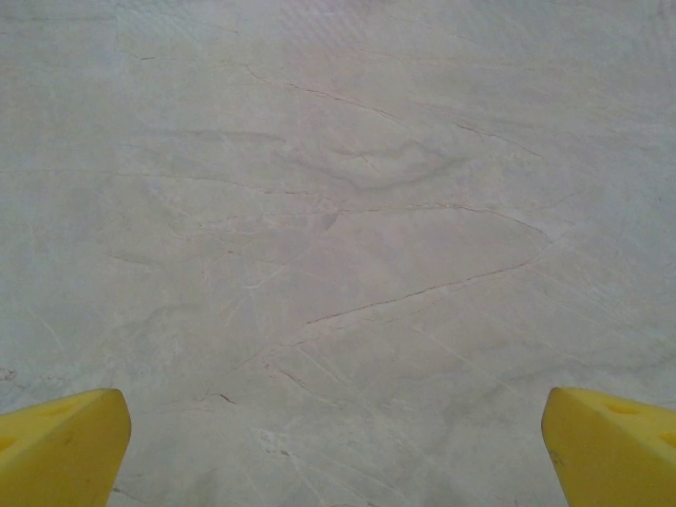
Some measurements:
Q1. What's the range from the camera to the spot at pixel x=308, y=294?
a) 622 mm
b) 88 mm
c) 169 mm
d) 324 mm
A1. c)

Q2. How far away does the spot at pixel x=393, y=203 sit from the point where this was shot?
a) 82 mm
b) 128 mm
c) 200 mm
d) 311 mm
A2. c)

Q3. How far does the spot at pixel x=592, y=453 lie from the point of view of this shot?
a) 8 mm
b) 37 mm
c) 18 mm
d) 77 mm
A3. d)

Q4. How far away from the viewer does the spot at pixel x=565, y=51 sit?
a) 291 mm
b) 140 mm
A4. a)

